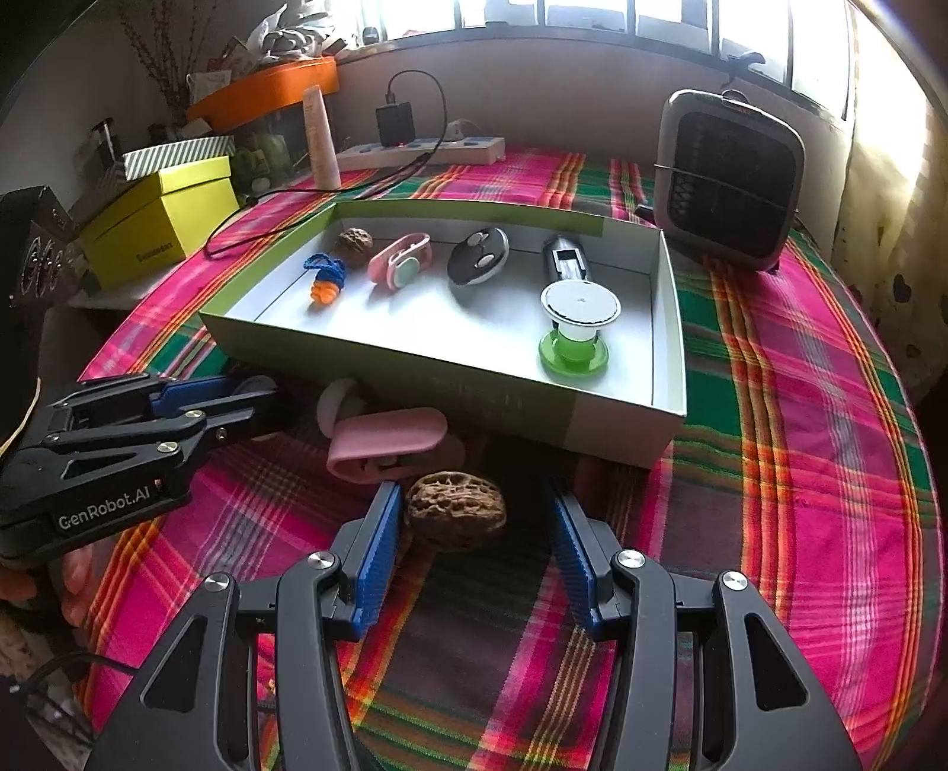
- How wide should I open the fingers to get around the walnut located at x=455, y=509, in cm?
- ~3.0 centimetres
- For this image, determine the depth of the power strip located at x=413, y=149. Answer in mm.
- ~405 millimetres
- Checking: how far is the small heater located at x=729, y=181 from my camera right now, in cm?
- ~17.8 centimetres
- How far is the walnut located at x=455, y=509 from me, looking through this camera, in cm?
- ~10.3 centimetres
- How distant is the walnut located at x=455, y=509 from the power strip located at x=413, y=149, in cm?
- ~48.1 centimetres
